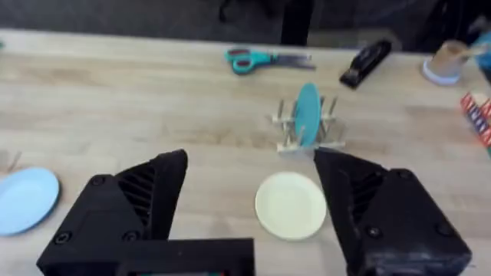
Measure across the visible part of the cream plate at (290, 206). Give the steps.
Actual span ≈ 11.5 cm
Edges: (291, 172), (291, 241)
Span in pixels = 241 - 172 = 69 px
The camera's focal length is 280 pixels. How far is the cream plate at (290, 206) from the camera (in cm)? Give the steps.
Depth = focal length × actual span / span in pixels = 280 × 11.5 / 69 = 46.7 cm
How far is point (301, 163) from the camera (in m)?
0.509
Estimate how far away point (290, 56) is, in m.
0.679
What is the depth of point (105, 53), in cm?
69.0
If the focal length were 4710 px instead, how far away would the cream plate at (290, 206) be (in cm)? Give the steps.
Depth = focal length × actual span / span in pixels = 4710 × 11.5 / 69 = 785.0 cm
